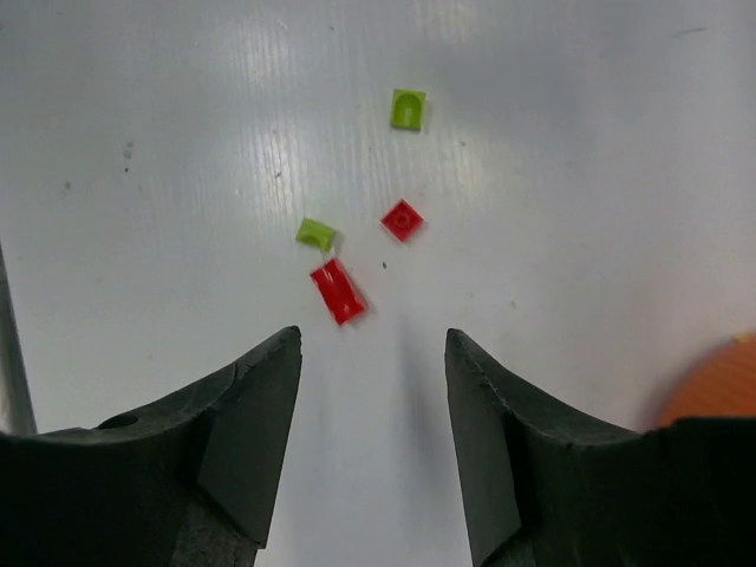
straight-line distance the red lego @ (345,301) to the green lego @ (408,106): 0.104 m
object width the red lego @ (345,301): 0.017 m
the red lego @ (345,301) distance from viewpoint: 0.242 m
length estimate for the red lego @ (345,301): 0.032 m
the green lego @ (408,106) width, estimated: 0.015 m
